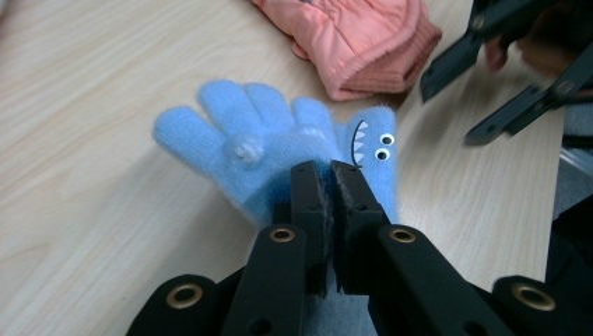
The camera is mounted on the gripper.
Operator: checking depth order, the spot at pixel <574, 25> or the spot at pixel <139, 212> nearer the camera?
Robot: The spot at pixel <139, 212>
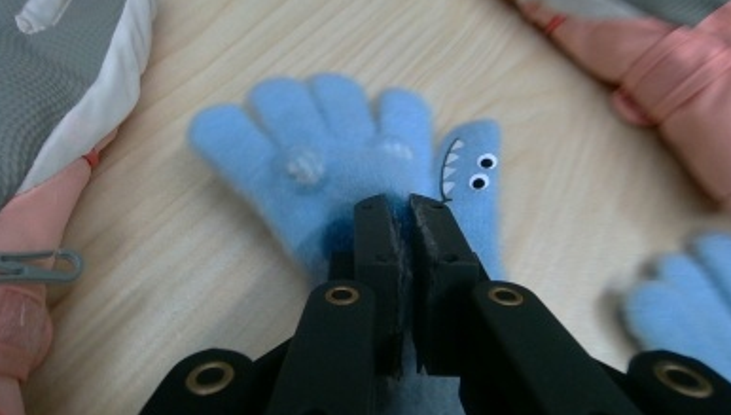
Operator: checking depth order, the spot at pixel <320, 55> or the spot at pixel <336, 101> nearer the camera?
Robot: The spot at pixel <336, 101>
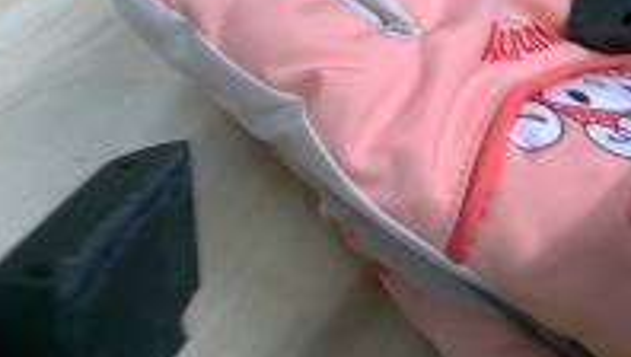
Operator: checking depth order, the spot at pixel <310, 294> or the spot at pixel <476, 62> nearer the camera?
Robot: The spot at pixel <476, 62>
